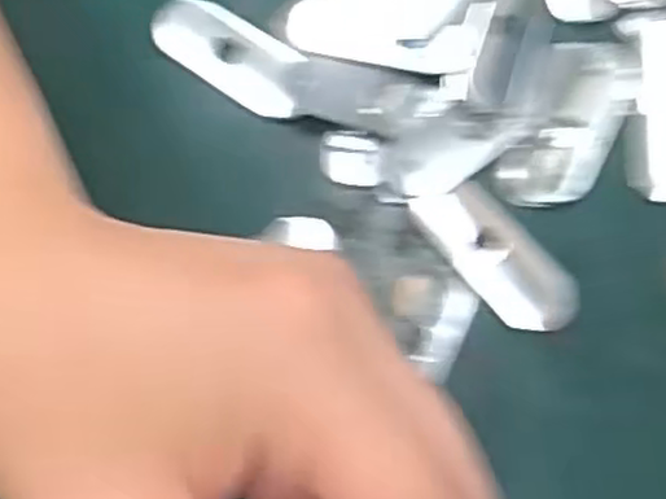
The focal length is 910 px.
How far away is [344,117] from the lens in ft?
0.845

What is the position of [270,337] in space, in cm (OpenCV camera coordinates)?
(-1.0, 1.4, 14.6)

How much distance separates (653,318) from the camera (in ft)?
0.827

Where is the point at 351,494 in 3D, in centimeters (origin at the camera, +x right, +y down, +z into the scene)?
(0.3, 3.7, 14.1)

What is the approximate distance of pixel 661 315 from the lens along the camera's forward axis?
25.2 centimetres

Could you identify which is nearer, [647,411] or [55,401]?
[55,401]

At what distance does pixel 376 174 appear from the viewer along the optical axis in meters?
0.258

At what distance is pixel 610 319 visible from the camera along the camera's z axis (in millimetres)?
252

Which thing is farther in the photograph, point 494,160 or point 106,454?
point 494,160

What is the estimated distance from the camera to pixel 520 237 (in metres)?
0.253

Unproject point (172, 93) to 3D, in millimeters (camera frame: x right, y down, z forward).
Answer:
(-48, -47, 270)

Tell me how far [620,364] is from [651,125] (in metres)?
0.068

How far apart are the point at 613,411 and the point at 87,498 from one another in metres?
0.153

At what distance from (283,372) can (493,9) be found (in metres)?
0.158

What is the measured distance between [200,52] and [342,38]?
0.043 meters

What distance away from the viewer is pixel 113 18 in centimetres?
27.0

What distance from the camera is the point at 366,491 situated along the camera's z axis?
5.55 inches

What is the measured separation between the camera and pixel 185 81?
0.269m

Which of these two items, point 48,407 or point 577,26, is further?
point 577,26

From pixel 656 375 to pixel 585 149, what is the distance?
0.212ft

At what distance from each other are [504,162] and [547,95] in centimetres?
2.5
